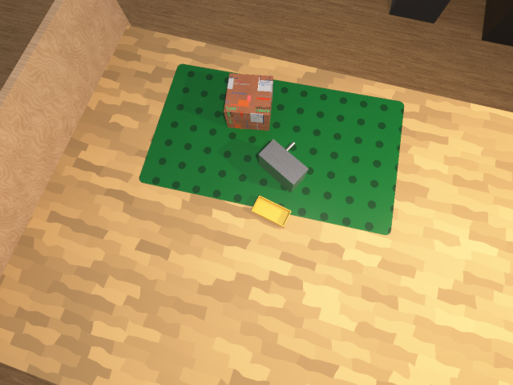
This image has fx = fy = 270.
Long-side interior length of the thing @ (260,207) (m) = 0.083 meters
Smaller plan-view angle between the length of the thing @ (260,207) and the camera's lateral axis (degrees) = 27°
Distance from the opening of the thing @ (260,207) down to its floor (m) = 0.015 meters
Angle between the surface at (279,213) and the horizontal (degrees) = 1°
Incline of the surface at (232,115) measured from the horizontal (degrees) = 89°
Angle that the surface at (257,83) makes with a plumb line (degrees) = 90°
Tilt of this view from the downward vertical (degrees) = 14°
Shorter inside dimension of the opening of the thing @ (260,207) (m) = 0.039 meters
